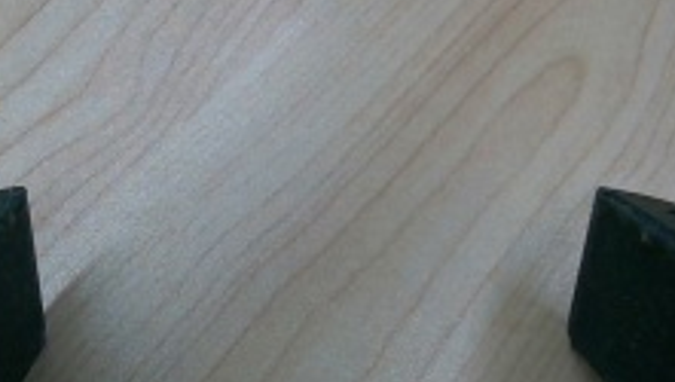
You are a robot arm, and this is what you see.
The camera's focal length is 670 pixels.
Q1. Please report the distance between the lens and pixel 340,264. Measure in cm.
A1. 10.4 cm

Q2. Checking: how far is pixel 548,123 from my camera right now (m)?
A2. 0.122 m

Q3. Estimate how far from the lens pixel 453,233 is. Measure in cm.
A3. 10.9 cm

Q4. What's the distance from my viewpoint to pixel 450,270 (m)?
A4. 0.106 m

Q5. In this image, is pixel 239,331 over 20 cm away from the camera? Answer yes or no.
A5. no

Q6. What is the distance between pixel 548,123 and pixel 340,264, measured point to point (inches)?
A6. 1.8 in

